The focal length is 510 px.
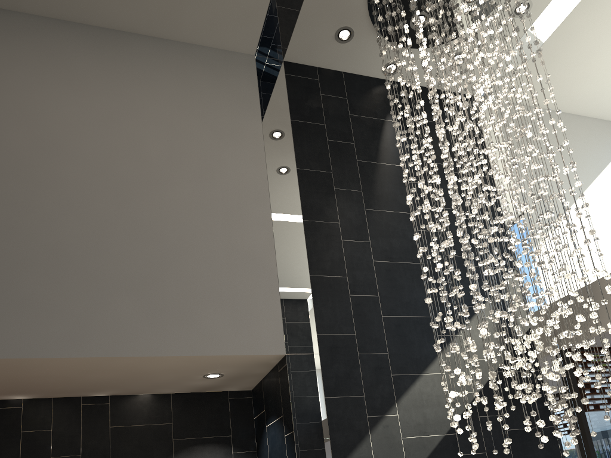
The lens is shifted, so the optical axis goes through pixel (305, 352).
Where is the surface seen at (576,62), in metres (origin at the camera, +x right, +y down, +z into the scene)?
(3.01, -3.22, 5.71)

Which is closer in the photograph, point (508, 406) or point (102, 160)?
point (102, 160)

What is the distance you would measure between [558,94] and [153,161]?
16.1 feet

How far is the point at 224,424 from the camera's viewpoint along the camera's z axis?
526 cm

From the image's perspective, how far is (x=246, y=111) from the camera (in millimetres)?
4916

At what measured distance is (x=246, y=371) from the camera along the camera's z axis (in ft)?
15.3

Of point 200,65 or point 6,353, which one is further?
point 200,65

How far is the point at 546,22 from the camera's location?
517 cm

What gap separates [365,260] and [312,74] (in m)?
2.14

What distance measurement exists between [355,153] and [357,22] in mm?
1181

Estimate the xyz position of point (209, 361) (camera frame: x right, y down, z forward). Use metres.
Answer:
(-0.79, 0.07, 4.23)

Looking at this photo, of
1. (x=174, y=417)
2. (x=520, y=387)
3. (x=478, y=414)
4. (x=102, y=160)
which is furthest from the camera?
(x=174, y=417)

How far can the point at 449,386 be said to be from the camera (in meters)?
4.71

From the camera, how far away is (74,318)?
384 centimetres

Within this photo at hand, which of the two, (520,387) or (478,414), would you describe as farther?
(478,414)

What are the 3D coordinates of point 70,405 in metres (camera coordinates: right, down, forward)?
(-2.22, 0.50, 4.85)

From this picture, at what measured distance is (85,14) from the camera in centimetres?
455

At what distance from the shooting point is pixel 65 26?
4561mm

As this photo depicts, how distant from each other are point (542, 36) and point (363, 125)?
6.76ft

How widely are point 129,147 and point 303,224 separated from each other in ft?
5.34

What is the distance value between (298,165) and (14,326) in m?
2.86

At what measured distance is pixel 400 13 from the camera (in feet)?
16.0

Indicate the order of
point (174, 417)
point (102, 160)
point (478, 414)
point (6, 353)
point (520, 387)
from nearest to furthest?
point (520, 387), point (6, 353), point (102, 160), point (478, 414), point (174, 417)
